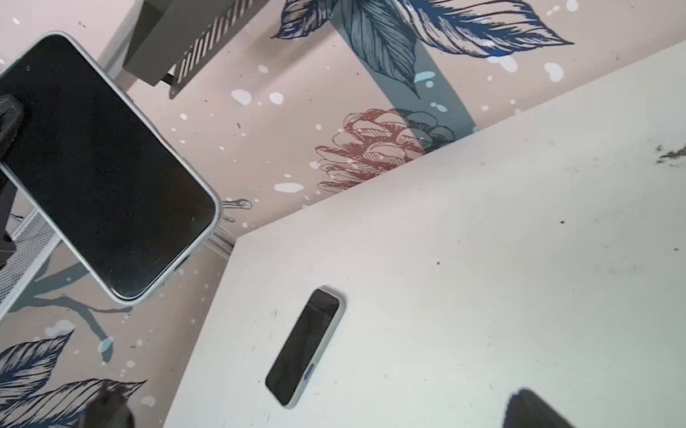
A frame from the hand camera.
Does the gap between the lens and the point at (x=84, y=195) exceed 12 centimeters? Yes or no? yes
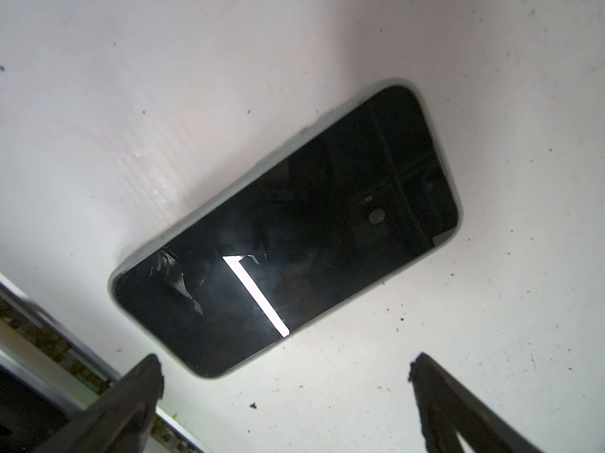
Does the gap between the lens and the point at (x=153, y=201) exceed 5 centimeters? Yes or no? yes
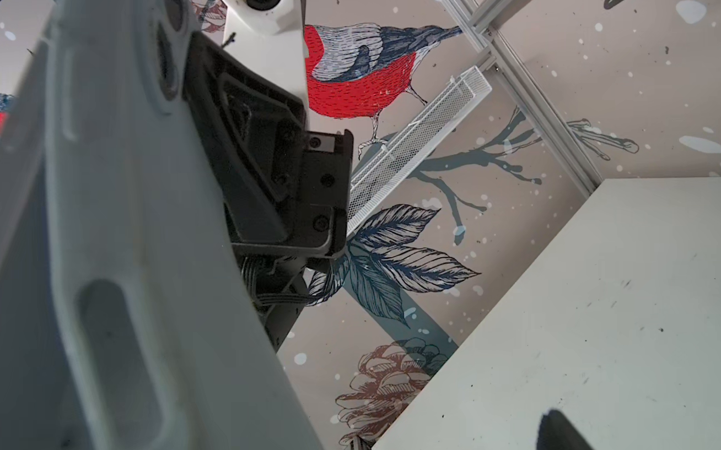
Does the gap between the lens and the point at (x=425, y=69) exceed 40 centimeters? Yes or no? yes
